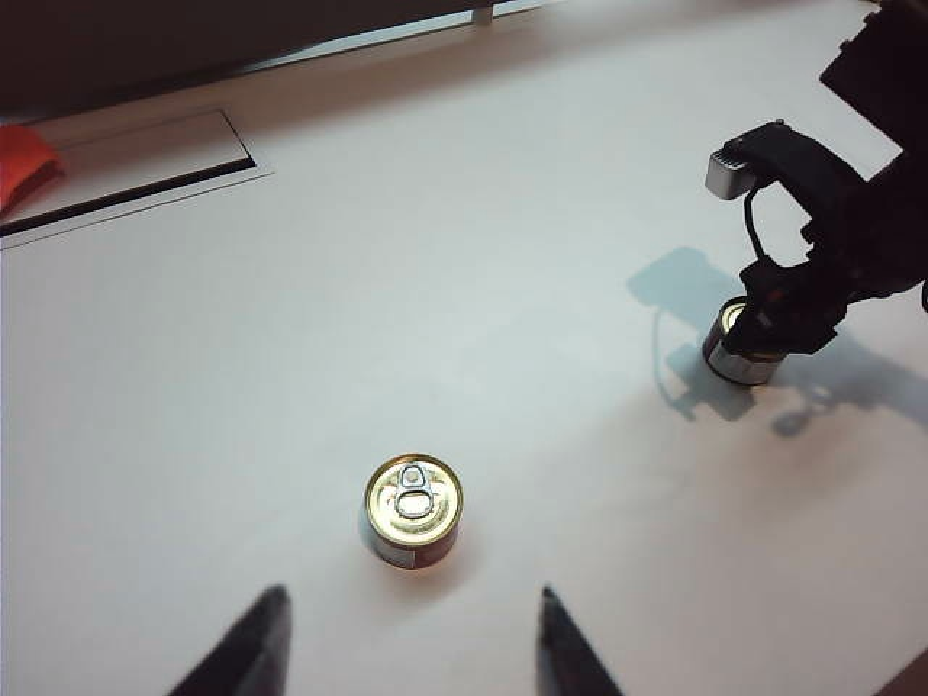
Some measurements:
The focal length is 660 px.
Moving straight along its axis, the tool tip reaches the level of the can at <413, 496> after 8.4in.
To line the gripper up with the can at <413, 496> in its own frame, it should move 1.1in left and 6.6in down.
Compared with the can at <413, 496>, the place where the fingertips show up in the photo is lower.
